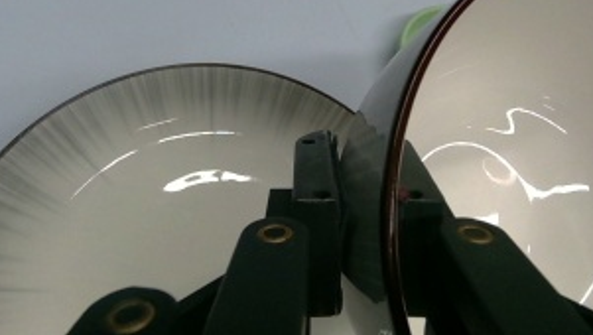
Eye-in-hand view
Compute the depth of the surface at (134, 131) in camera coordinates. It's roughly 23.5 cm from the lens.
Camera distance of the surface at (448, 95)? About 16.5 cm.
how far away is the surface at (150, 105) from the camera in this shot Its depth is about 23.4 cm.
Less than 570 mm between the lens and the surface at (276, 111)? yes
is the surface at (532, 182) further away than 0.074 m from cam yes
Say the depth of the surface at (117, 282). Around 23.0 cm.
